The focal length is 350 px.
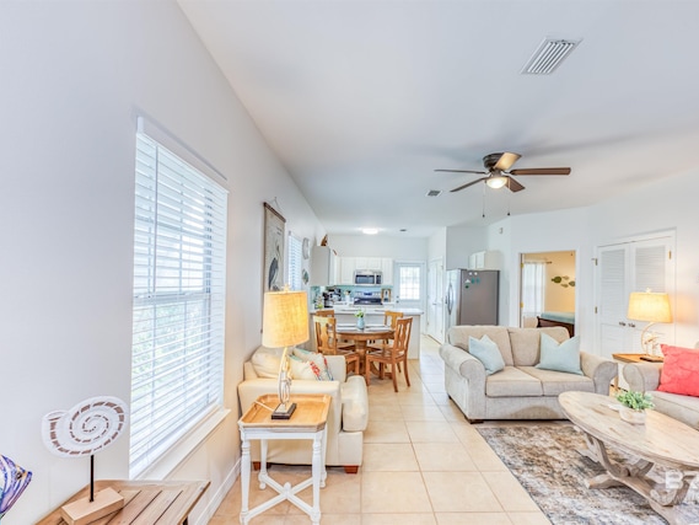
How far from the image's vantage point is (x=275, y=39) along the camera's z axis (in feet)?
6.01

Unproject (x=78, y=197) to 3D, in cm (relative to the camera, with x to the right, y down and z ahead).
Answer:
(-84, -20, 109)

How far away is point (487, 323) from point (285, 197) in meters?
4.84

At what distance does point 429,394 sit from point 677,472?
2494 mm

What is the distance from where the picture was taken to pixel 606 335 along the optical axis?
5.09 metres

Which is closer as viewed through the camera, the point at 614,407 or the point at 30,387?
the point at 30,387

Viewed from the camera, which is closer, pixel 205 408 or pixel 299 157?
pixel 205 408

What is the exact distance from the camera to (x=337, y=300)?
878 cm

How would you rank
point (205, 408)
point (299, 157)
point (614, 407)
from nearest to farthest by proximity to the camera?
1. point (205, 408)
2. point (614, 407)
3. point (299, 157)

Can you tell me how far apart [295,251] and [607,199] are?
4.59m

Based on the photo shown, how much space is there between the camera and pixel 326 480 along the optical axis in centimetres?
248

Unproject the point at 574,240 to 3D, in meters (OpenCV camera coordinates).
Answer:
(3.70, -0.37, 5.69)

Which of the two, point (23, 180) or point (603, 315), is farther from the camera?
point (603, 315)

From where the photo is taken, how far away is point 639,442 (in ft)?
6.80

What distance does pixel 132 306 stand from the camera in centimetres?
136

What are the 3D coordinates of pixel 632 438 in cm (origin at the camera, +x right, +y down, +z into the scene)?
(174, 108, 213)

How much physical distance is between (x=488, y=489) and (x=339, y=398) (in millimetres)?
1185

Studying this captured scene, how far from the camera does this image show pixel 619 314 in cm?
486

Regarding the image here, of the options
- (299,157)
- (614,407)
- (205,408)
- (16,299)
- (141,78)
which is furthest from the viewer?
(299,157)

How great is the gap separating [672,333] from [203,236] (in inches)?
200

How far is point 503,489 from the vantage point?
7.85ft

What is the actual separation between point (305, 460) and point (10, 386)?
2.07m

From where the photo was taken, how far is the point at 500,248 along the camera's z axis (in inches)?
276
